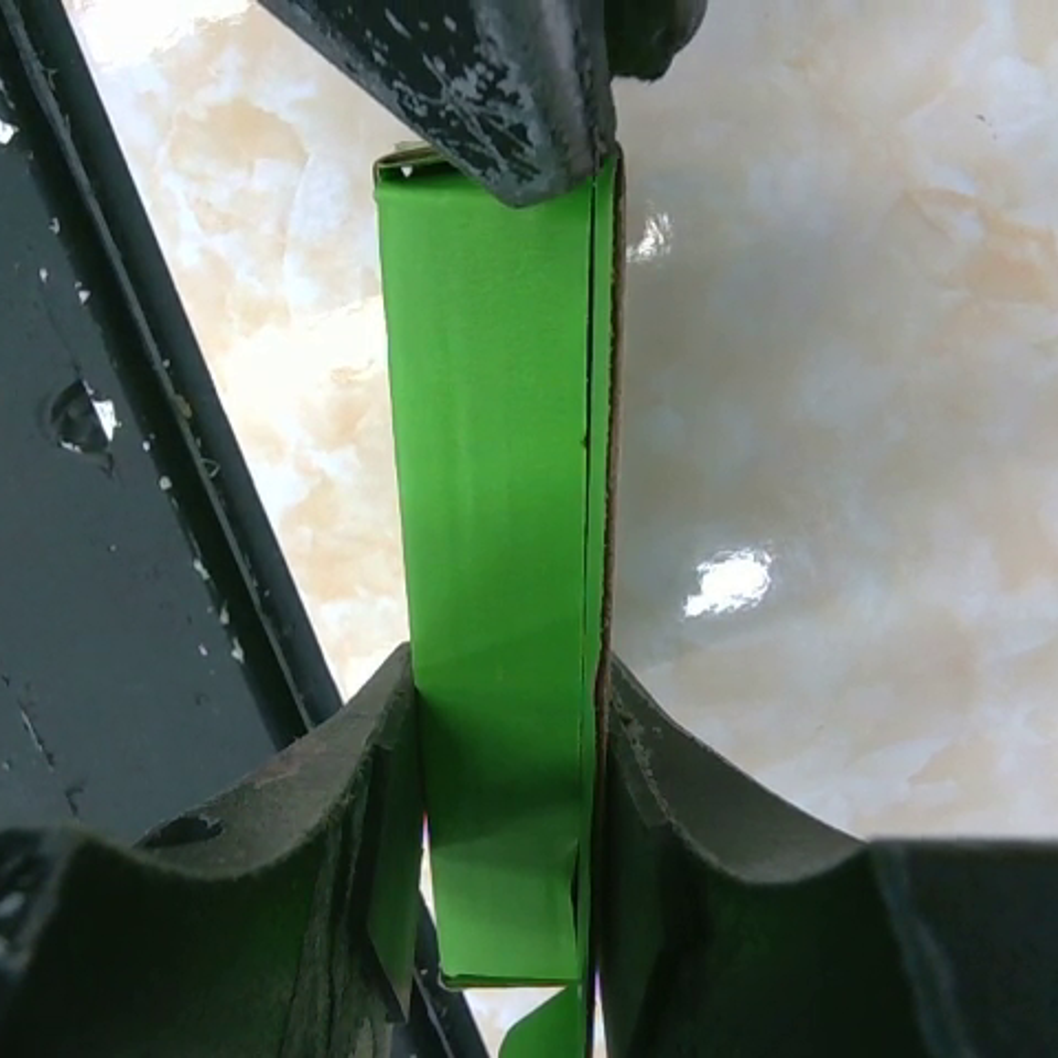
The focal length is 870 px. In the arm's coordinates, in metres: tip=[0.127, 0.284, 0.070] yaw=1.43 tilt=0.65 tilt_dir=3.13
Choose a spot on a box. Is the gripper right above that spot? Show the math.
Box: at (488, 552)
Where the gripper would land: (511, 653)
Offset right in the image ≈ 0.000 m
Offset up in the image ≈ 0.027 m
Image right, in the arm's axes = (cos(yaw), sin(yaw)) = (cos(1.43), sin(1.43)) = (0.140, 0.990)
Image up, in the arm's axes = (-sin(yaw), cos(yaw)) = (-0.990, 0.140)
Move = offset right × image right + offset up × image up = 0.000 × (0.140, 0.990) + 0.027 × (-0.990, 0.140) = (-0.027, 0.004) m
Goal = tip + move = (0.127, 0.284) + (-0.027, 0.004) = (0.100, 0.288) m
Length of the move = √((-0.027)² + 0.004²) = 0.027 m
Lined up (within 0.02 m)? 0.027 ≥ 0.02, so no
